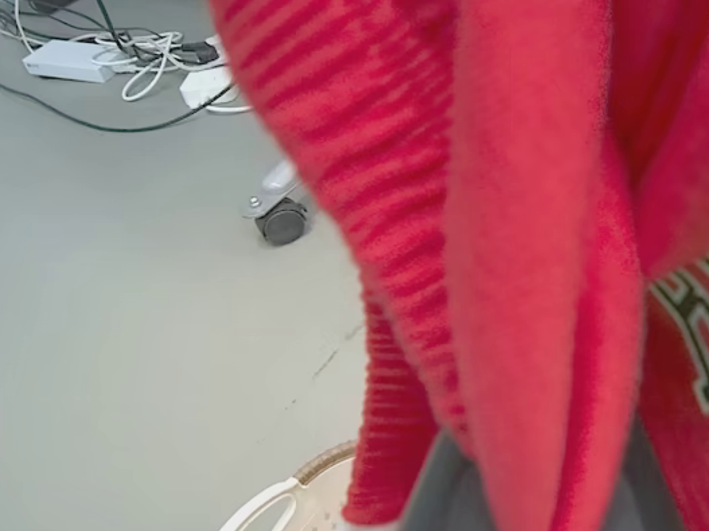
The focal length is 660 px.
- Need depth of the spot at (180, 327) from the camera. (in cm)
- 88.7 centimeters
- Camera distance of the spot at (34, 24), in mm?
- 1804 millimeters
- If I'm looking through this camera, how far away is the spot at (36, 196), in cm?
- 120.2 centimeters
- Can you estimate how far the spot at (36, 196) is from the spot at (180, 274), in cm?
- 37.5 centimeters
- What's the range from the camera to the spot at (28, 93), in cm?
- 151.1 centimeters
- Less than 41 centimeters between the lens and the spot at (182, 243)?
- no
